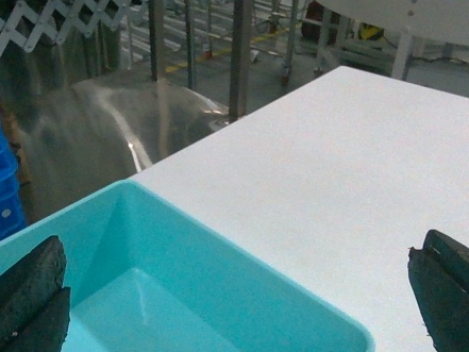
Operator: What's the end-effector-frame vertical offset between the gripper's line and the blue box near (208, 304)? Report lengths in centimetres.
Robot: 22.4 down
Operator: At what distance from the camera does the blue box near (208, 304) appear? Report lengths in centimetres.
Robot: 35.5
Operator: how far left or right do the fingers have to go to be in line with the blue box near (208, 304)
Report lengths in centimetres.
Robot: 0.5 left
